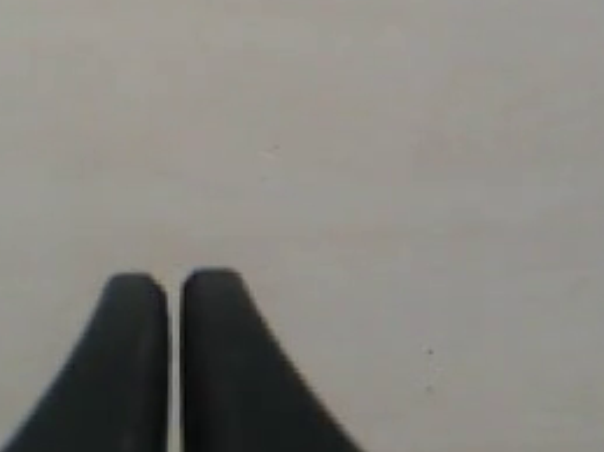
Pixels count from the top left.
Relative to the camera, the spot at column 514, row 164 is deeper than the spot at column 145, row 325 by twelve inches.
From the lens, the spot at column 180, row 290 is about four inches away.
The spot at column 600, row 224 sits fifteen inches from the camera.
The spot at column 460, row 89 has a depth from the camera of seventeen inches.
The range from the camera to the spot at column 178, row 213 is fifteen inches.
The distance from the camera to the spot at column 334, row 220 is fifteen inches.
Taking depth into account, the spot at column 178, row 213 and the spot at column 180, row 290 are eleven inches apart.
